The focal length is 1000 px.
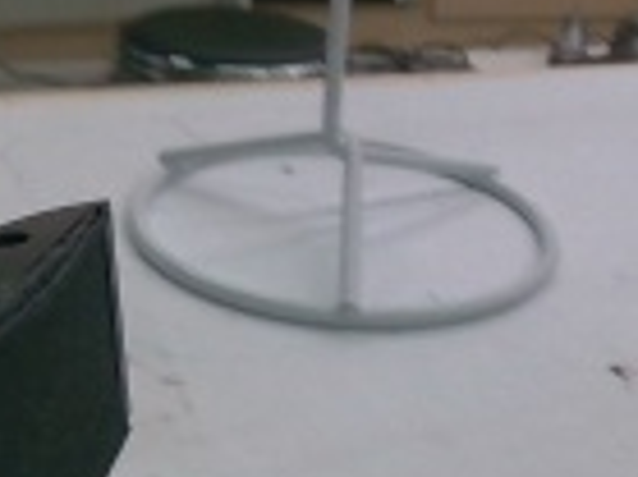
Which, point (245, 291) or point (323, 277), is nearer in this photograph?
point (245, 291)

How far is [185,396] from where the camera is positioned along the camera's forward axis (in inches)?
9.28

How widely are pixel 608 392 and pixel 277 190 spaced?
5.67 inches

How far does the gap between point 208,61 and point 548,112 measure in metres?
0.883

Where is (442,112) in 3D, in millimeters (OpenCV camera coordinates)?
(57, -57, 447)

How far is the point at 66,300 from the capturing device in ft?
0.287

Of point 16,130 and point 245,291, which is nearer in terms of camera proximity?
point 245,291

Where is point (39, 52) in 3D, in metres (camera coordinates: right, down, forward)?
(-0.563, -0.380, 2.074)

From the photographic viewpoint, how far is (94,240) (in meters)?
0.094

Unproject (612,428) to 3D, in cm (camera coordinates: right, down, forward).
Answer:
(7.1, 4.6, 23.5)

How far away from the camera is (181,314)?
0.270 metres

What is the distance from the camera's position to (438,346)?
0.264 meters

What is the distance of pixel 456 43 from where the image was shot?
308.4 centimetres

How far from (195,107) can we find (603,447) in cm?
24.9

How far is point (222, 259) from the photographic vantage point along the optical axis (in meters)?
0.301

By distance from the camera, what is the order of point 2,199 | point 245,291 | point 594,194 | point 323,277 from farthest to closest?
point 594,194 > point 2,199 > point 323,277 > point 245,291

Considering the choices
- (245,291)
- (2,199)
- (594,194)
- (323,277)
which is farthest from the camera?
(594,194)

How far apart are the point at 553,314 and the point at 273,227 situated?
0.310ft

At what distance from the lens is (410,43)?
3.047 metres

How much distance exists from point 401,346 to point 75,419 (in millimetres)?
179

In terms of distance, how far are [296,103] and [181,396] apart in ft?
0.740

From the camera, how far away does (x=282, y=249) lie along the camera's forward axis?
308 millimetres

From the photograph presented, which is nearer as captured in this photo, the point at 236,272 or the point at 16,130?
the point at 236,272
